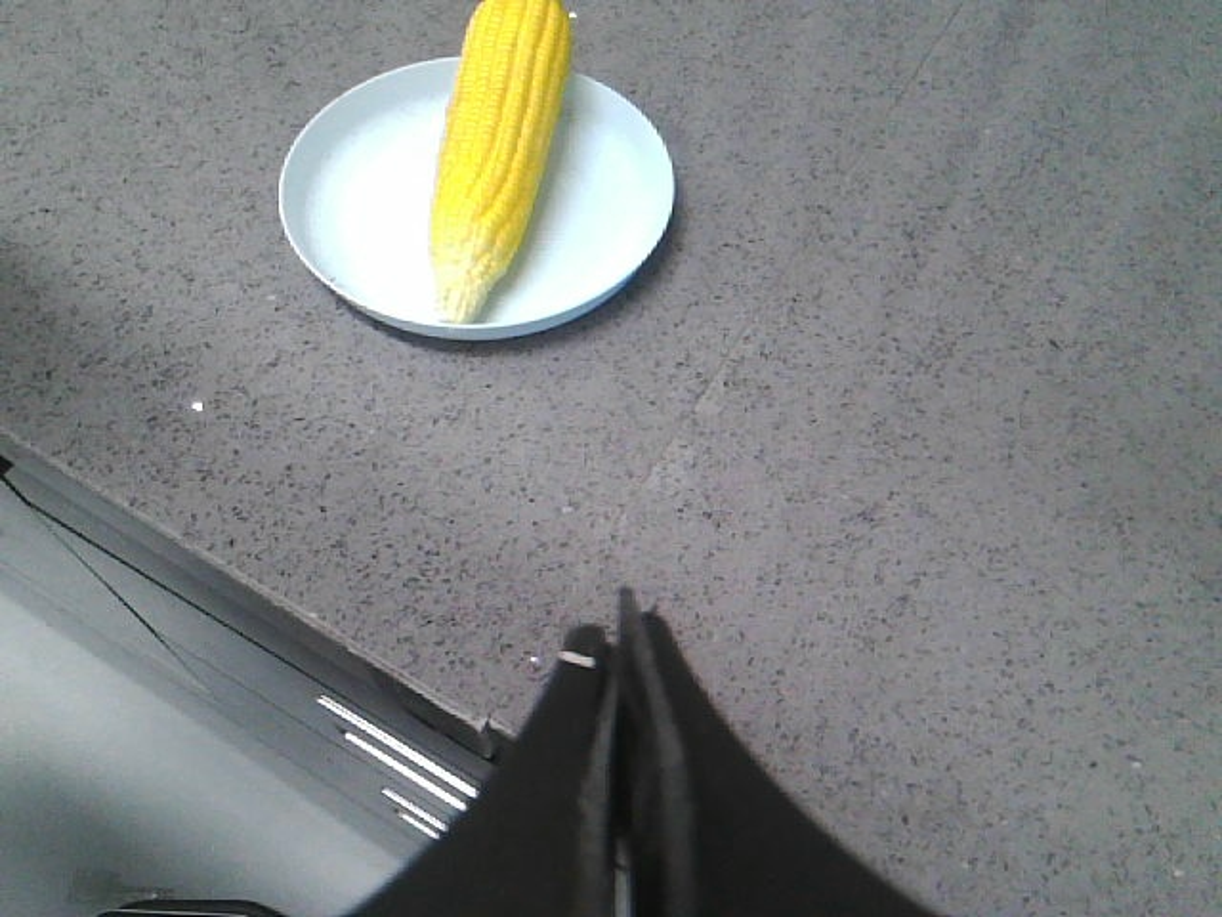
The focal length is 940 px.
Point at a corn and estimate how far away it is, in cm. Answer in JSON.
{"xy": [503, 113], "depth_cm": 42.1}
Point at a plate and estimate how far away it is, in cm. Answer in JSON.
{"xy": [358, 170], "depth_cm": 46.0}
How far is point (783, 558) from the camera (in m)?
0.359
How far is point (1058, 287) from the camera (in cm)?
44.3
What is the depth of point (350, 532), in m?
0.358
